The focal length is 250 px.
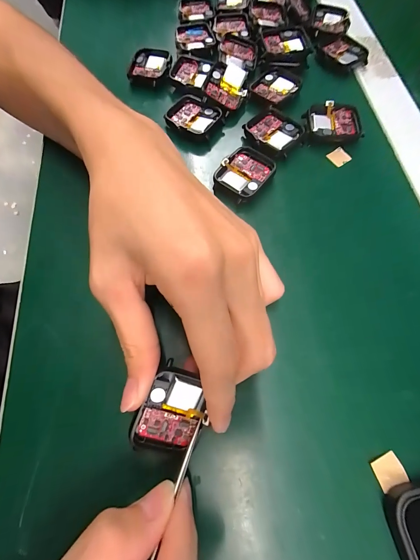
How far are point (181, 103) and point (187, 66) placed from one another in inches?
1.89

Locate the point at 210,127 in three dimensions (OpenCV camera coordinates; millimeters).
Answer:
(1, -128, 210)

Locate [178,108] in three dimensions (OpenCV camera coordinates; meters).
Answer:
(-0.028, -0.150, 0.219)

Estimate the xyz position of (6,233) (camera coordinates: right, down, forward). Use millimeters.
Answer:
(-870, -198, 1071)

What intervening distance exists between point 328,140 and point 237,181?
0.291ft

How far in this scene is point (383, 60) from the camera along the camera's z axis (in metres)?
0.25

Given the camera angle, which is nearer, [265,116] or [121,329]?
[121,329]

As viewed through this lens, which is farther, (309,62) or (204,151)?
(309,62)

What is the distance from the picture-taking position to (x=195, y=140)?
8.29 inches

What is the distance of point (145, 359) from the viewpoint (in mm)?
123

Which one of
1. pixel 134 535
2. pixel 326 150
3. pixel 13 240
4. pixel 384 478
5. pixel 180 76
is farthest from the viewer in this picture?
pixel 13 240

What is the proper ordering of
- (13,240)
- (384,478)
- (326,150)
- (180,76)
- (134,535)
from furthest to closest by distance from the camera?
(13,240) → (180,76) → (326,150) → (384,478) → (134,535)

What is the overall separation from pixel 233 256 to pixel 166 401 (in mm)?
87

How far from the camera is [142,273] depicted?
4.92 inches

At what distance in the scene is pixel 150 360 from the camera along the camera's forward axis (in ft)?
0.41

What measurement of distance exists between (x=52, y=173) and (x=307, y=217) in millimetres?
230

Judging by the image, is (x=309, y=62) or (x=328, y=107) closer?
(x=328, y=107)

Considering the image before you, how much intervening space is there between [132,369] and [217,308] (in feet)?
0.19

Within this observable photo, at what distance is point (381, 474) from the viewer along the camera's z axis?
133 mm

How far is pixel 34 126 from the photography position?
0.701ft

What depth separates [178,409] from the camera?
0.14 metres

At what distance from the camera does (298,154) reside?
207 mm

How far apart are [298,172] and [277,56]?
116mm
